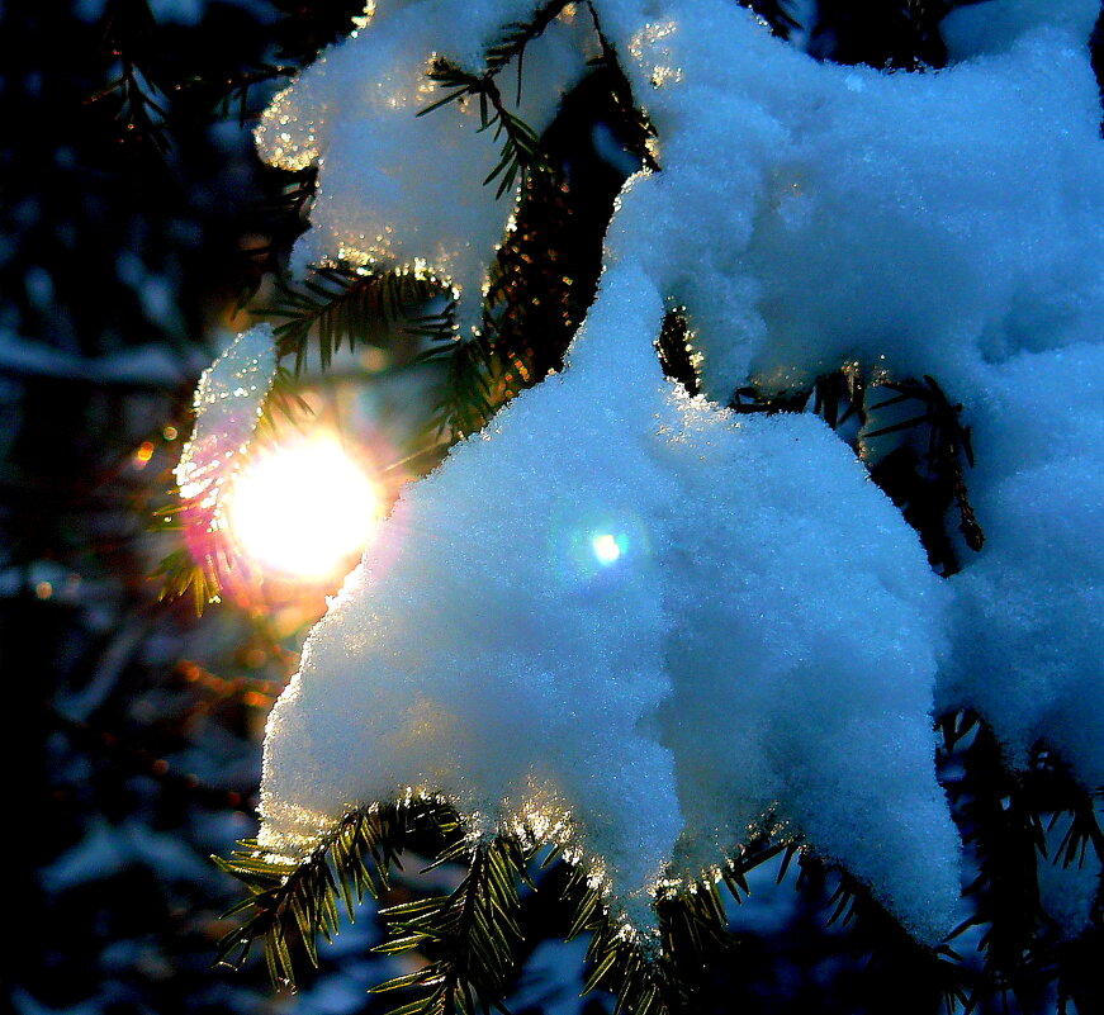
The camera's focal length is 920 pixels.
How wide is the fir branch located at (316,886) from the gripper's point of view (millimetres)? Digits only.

35

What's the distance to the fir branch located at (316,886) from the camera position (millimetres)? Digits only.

257

